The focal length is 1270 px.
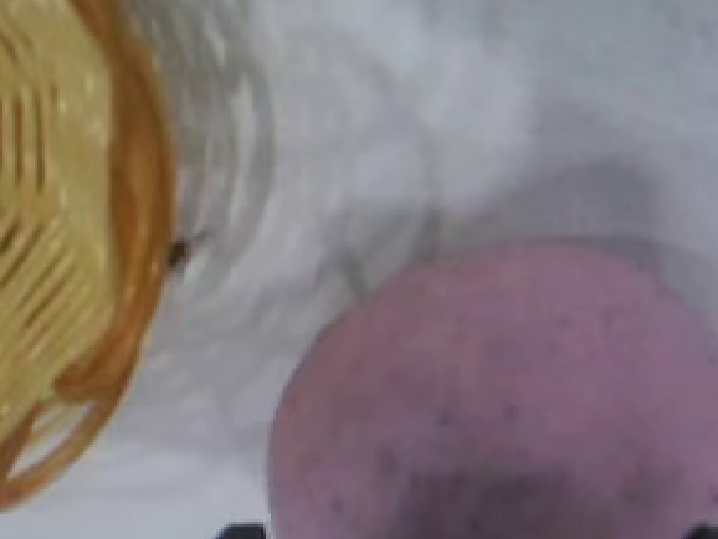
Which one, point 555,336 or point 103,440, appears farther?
point 103,440

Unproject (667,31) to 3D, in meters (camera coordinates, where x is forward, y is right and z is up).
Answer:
(0.156, 0.038, 0.030)

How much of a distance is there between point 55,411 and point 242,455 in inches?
1.21

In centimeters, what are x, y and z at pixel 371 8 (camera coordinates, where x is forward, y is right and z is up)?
(16.5, 0.2, 3.4)

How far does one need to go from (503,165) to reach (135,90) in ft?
0.158

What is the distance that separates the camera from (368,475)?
0.455 feet

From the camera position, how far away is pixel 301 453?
0.148 metres

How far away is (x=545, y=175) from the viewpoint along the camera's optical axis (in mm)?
164

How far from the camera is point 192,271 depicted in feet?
0.589

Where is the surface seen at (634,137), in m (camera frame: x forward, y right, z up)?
(0.160, 0.035, 0.017)

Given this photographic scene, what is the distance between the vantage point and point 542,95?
0.162 m

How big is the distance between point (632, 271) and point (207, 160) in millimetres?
60

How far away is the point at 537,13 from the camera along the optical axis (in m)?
0.160

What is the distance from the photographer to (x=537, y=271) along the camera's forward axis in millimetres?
146

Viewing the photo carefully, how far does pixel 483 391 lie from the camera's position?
0.135 meters

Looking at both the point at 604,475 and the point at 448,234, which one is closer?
the point at 604,475

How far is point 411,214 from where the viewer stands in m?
0.170

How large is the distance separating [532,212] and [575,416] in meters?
0.040

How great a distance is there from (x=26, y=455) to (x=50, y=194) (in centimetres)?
3.3

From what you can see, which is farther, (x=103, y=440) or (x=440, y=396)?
(x=103, y=440)
